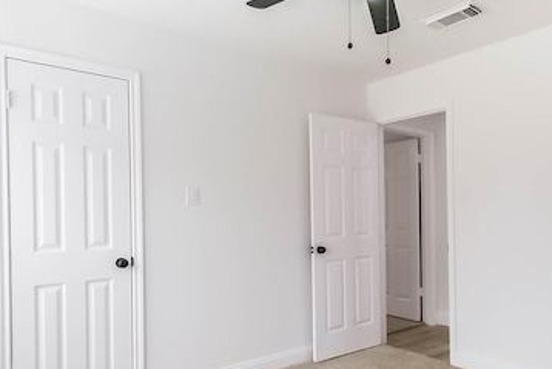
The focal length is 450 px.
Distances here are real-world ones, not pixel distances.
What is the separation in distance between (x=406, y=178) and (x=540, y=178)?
82.2 inches

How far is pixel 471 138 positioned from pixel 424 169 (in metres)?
1.52

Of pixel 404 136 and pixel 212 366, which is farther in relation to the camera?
pixel 404 136

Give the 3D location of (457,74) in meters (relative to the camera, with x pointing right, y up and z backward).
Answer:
(1.38, 0.82, -3.32)

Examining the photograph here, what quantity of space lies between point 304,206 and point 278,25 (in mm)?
1358

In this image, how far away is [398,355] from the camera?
3.46 metres

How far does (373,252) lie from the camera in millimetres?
3837

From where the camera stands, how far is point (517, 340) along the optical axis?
283cm

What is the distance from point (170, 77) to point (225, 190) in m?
0.81

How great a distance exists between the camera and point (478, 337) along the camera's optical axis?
120 inches

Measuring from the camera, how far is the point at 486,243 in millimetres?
3061

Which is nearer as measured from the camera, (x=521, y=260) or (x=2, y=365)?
(x=2, y=365)

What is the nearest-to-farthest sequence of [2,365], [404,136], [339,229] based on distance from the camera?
[2,365], [339,229], [404,136]

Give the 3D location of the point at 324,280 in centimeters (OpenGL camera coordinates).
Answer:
(40, -77, -352)

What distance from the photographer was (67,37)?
270 cm

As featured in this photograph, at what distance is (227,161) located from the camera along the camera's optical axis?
10.5 ft

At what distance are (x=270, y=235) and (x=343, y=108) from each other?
1317mm

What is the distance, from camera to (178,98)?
3.05 meters

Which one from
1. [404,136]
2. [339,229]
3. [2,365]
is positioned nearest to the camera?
[2,365]

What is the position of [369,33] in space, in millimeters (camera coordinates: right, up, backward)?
(629, 986, -2974)

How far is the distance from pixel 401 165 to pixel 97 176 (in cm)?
328

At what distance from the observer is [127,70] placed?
2.87 metres

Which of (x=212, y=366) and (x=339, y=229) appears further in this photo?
(x=339, y=229)
